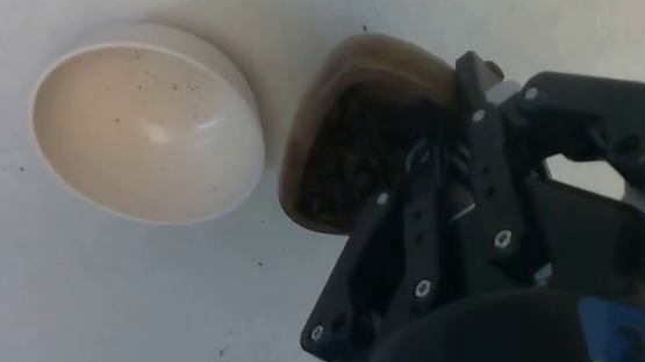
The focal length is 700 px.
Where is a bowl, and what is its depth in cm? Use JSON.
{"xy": [144, 124], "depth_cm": 42.0}
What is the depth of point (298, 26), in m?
0.384
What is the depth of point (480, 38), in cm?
38.8
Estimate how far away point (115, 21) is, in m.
0.384
